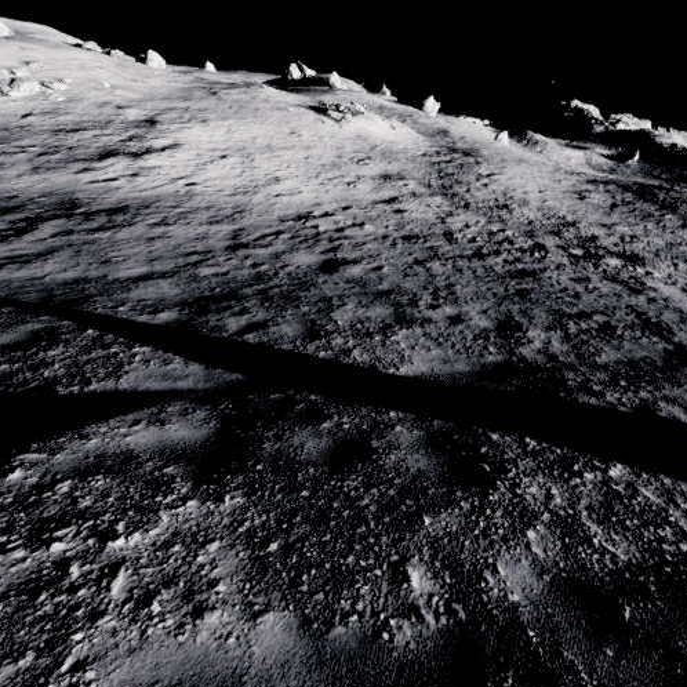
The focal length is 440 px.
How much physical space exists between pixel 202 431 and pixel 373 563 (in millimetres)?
2189

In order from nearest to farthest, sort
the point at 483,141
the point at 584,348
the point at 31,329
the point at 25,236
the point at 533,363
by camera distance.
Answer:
1. the point at 31,329
2. the point at 533,363
3. the point at 584,348
4. the point at 25,236
5. the point at 483,141

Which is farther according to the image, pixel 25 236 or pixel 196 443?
pixel 25 236

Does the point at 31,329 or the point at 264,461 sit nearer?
the point at 264,461

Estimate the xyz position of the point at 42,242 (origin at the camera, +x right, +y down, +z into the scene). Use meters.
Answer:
(-8.52, -2.83, 12.24)

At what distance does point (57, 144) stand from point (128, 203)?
9.43m

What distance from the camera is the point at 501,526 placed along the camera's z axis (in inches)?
122

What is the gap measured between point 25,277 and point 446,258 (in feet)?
38.7

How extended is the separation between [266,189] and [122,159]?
731cm

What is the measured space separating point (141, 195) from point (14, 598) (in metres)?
18.8

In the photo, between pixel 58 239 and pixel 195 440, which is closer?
pixel 195 440

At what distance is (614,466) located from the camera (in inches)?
167

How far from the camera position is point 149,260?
457 inches

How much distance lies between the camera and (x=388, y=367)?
6571 mm

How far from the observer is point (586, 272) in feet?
52.3

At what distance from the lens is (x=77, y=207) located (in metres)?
15.5

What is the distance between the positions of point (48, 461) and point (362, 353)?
4.63 metres

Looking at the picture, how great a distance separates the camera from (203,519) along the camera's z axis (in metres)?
2.77

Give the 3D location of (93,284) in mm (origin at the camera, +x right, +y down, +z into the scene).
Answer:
(-5430, -1249, 9381)

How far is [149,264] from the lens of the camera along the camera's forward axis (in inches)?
445

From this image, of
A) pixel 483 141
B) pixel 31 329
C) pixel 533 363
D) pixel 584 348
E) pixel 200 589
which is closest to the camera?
pixel 200 589

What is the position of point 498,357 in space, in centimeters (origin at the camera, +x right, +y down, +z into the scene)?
(256, 27, 751)

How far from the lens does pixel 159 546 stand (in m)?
2.43
